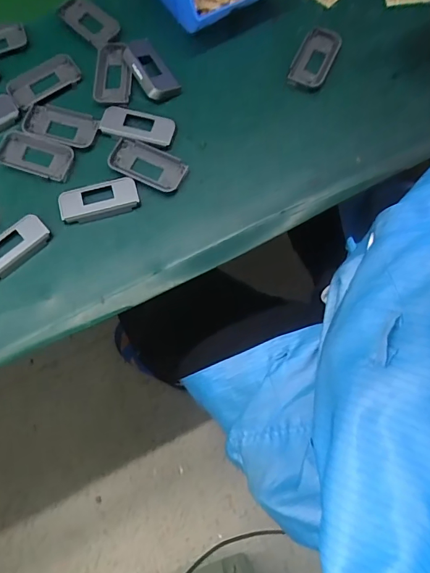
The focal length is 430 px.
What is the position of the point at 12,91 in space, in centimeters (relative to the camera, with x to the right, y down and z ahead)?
(-21.1, -20.2, 44.4)

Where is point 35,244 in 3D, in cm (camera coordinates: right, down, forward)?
(-16.8, -4.0, 40.1)

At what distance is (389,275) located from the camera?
27.2 cm

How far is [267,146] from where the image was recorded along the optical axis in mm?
432

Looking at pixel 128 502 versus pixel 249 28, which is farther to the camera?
pixel 128 502

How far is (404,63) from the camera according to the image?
0.445 metres

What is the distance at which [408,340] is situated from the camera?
0.243 meters

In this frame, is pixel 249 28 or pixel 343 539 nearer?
pixel 343 539

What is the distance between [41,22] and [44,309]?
0.311 metres

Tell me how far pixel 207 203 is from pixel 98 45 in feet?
0.720

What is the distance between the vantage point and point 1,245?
0.399m

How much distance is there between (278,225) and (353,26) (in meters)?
0.250

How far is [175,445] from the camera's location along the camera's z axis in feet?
3.371

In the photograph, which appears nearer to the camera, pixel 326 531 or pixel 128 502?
pixel 326 531

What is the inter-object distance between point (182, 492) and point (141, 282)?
76.0 centimetres

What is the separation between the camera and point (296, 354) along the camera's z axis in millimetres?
446

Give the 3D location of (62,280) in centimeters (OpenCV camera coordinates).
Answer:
(-14.2, -0.6, 39.9)

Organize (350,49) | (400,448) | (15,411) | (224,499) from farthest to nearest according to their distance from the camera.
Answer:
1. (15,411)
2. (224,499)
3. (350,49)
4. (400,448)

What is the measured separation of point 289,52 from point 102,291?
12.58 inches

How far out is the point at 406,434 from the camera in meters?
0.228

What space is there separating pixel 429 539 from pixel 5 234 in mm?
395

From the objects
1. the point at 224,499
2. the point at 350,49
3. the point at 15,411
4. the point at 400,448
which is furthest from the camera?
the point at 15,411

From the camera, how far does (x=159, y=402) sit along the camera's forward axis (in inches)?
42.43
